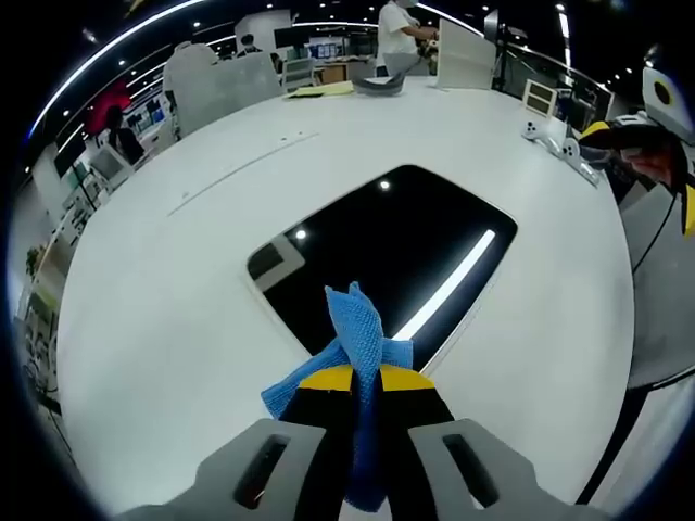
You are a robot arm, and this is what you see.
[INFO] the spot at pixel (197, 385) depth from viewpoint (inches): 4.8
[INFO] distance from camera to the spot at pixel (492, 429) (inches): 3.9
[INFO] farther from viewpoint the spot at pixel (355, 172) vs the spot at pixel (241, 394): spot at pixel (355, 172)
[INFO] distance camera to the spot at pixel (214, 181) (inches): 11.4
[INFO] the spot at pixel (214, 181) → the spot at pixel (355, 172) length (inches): 8.9
